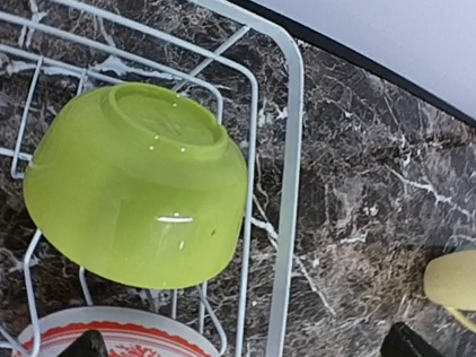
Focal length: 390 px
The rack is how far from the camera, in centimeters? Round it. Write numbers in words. Twenty-five centimetres
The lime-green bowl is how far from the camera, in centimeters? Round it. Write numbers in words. Fourteen centimetres
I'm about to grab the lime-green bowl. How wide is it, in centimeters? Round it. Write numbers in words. Ten centimetres
